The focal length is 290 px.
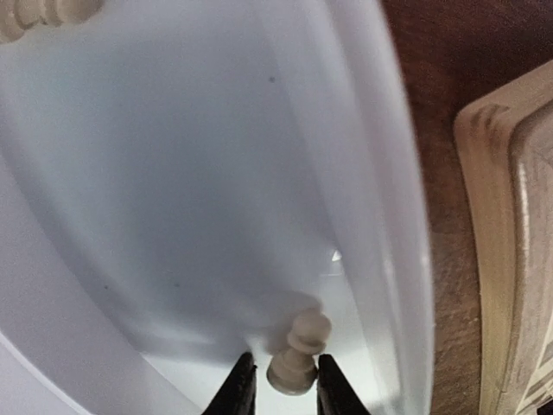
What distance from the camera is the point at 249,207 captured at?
69 mm

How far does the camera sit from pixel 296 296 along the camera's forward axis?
8.3cm

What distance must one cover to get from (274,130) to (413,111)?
36mm

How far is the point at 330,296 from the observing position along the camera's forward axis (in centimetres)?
8.4

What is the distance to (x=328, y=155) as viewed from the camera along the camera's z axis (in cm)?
6.6

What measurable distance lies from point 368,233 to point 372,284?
19 millimetres

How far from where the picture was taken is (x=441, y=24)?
0.186 feet

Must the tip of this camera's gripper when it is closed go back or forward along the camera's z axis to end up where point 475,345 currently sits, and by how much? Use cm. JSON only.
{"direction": "forward", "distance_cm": 2.4}

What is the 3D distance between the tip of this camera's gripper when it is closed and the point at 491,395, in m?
0.14

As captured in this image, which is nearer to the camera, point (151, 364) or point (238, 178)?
point (238, 178)

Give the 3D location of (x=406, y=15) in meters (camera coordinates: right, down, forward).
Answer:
(0.030, -0.049, 0.055)

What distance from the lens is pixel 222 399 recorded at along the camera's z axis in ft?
0.21

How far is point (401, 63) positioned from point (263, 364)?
4.07 inches

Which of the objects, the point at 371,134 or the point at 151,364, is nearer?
the point at 371,134

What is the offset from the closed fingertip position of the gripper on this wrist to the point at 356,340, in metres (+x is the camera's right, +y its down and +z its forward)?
(0.025, -0.009, 0.002)

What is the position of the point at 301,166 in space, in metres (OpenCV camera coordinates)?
(0.004, -0.011, 0.067)

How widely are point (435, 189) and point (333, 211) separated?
0.03 meters

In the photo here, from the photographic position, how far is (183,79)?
0.06 metres

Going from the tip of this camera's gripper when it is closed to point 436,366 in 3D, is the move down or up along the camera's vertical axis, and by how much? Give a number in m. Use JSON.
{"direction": "down", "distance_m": 0.022}

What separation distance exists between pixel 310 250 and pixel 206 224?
28 millimetres

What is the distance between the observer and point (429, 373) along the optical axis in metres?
0.12

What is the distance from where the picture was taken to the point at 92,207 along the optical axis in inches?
2.55

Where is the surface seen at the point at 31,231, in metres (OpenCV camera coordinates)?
(-0.073, 0.004, 0.062)

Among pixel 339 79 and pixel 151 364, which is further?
pixel 151 364

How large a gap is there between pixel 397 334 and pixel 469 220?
0.05 metres
